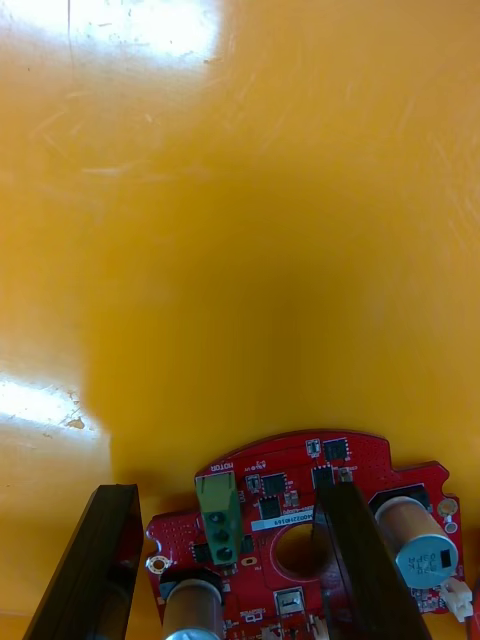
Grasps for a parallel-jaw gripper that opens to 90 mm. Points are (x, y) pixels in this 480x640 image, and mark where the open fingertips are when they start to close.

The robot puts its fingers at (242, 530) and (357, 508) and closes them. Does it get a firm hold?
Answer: No

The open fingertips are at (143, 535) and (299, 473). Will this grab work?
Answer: Yes

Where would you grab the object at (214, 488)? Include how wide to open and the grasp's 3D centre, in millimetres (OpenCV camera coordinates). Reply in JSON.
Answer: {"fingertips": [[165, 523], [281, 490]], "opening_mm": 32, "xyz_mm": [-2, 52, 104]}

